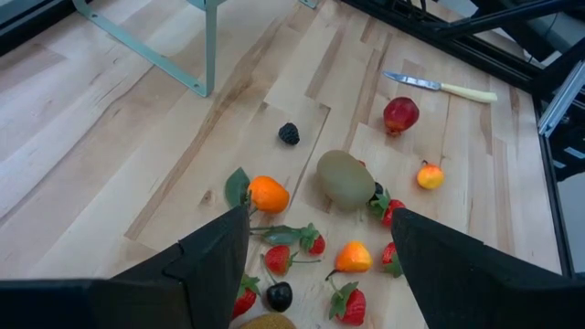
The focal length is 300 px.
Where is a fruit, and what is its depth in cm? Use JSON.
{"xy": [400, 111], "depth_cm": 40.3}
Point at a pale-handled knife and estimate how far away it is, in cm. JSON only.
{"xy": [480, 96], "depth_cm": 51.4}
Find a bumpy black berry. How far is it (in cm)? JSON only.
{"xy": [289, 132], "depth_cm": 35.7}
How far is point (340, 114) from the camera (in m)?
0.416
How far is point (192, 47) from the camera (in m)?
0.404
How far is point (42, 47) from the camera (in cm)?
34.1
